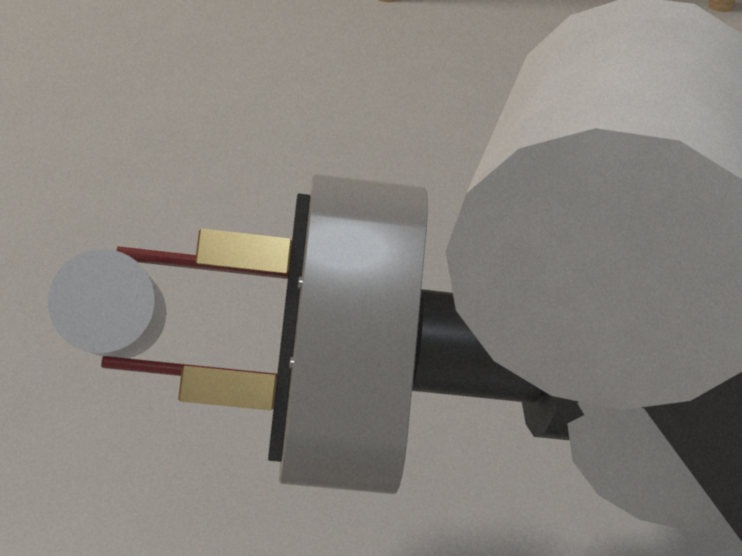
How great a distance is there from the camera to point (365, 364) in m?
0.419

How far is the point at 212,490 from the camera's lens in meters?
0.549

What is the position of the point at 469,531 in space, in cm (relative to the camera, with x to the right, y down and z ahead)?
(5.1, 13.2, 52.8)

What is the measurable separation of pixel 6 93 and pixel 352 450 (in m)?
0.679

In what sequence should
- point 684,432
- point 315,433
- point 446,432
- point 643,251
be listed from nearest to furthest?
point 643,251 → point 684,432 → point 315,433 → point 446,432

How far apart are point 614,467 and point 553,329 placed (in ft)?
0.498

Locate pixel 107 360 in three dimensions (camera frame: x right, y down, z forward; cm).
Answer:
(-11.2, 3.5, 43.1)

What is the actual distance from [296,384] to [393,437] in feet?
0.149

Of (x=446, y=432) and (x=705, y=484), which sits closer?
(x=705, y=484)

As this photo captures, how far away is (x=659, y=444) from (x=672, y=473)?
17 mm

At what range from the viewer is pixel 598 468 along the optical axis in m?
0.443

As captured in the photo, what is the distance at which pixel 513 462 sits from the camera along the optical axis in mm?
568

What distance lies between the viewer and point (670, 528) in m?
0.530

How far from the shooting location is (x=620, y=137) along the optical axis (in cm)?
27.1

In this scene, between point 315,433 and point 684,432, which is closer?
point 684,432

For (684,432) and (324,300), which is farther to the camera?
(324,300)

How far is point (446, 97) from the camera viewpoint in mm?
956

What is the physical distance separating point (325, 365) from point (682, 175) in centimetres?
18.9

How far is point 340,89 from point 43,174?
29.2cm

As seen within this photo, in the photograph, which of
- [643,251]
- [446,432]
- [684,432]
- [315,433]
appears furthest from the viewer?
[446,432]

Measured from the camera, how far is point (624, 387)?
31.7 centimetres

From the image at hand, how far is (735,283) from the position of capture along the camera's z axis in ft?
0.938

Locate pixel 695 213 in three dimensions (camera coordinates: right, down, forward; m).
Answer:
(0.089, -0.018, 0.277)
